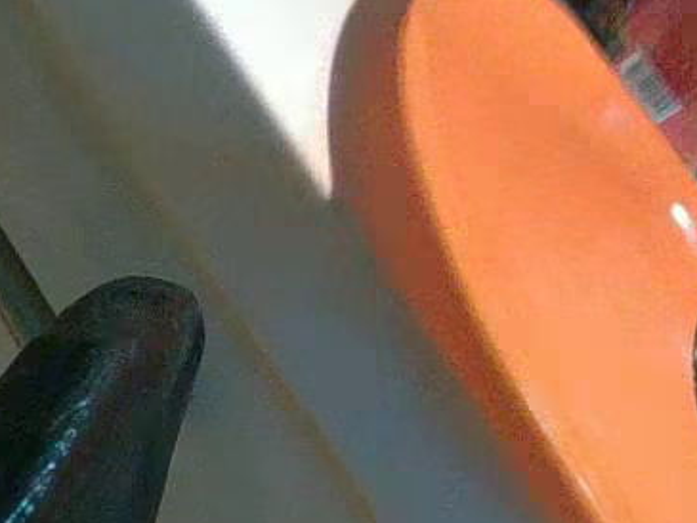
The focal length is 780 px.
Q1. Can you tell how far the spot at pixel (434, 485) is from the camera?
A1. I'd say 13 cm.

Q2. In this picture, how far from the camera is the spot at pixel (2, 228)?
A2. Depth: 19 cm.

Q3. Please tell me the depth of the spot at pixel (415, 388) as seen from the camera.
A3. I'd estimate 13 cm.

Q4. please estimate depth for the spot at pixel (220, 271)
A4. The camera is 15 cm from the spot at pixel (220, 271).

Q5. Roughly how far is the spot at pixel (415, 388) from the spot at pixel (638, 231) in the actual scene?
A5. The distance is about 12 cm.

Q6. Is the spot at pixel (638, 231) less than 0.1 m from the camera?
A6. no

